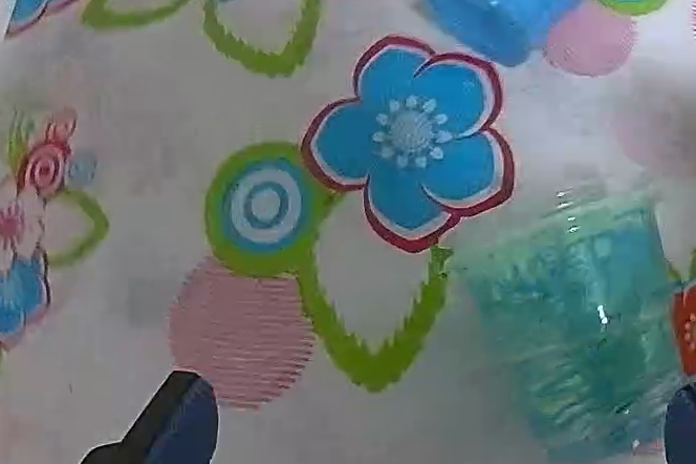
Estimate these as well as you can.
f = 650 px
For someone facing the lens head-on, which arm, left or right, could reach the teal glitter cup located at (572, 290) without crossing their body?
(A) left
(B) right
Answer: (A) left
Would it be wrong to say the teal glitter cup is in the left half of the picture?
(A) no
(B) yes
Answer: (B) yes
